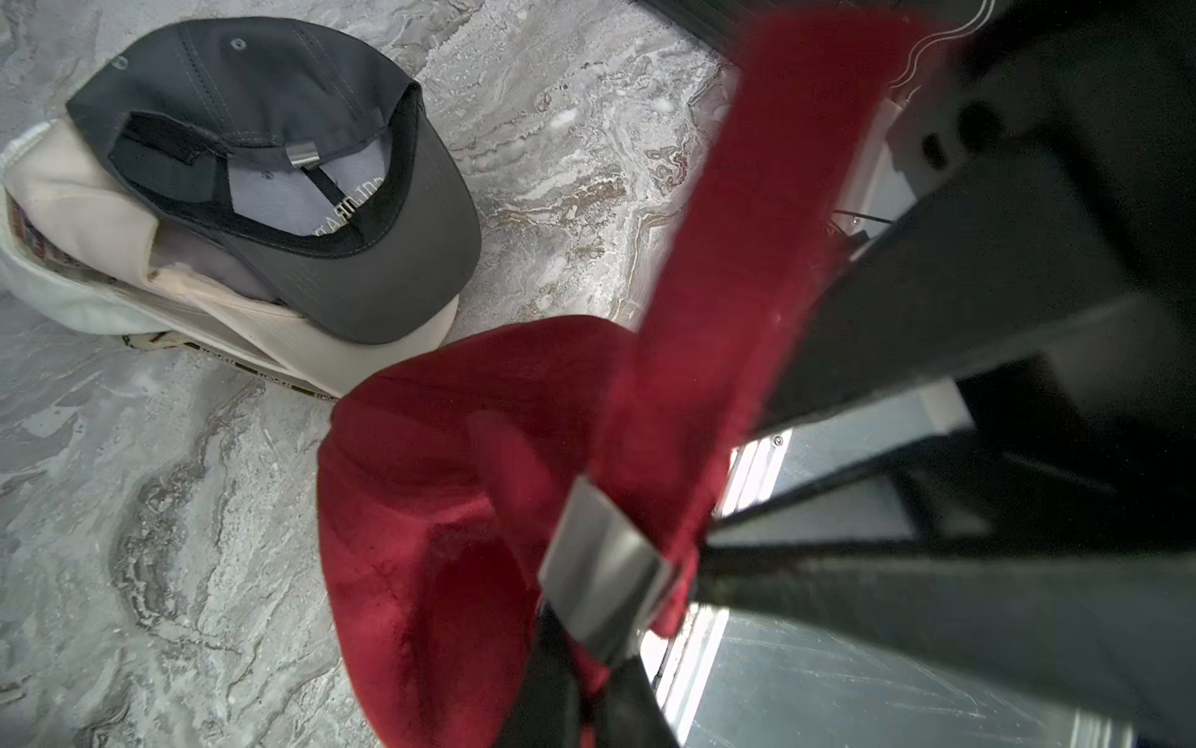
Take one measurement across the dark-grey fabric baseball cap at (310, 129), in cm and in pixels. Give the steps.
Physical size ≈ 18.0 cm
Edge pixels: (226, 249), (370, 46)
Size in pixels = √((370 − 226)² + (249 − 46)²) = 249 px
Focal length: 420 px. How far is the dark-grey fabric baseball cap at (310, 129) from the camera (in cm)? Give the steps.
Depth = focal length × physical size ÷ size in pixels = 420 × 18.0 ÷ 249 = 30.4 cm
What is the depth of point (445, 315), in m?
0.383
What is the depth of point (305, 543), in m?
0.347
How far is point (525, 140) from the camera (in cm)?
42.0
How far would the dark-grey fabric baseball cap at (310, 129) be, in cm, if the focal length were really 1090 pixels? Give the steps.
Depth = focal length × physical size ÷ size in pixels = 1090 × 18.0 ÷ 249 = 78.8 cm
